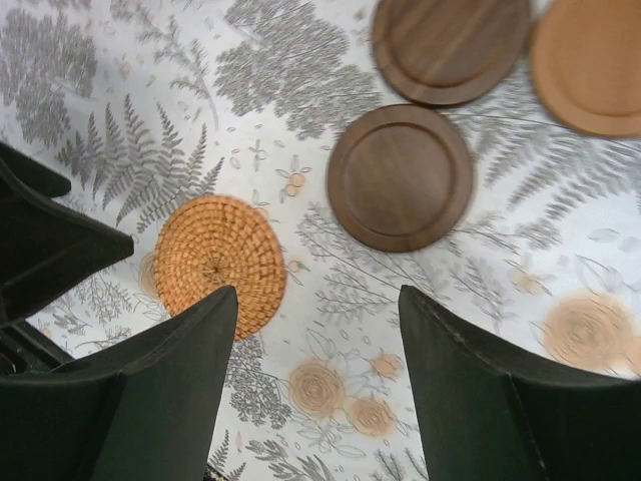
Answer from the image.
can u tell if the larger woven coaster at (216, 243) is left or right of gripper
Left

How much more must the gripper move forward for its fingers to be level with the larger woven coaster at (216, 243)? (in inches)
Around 4.0 inches

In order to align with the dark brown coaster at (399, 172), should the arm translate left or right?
Right

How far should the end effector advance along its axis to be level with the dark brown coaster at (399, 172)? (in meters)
Around 0.106 meters

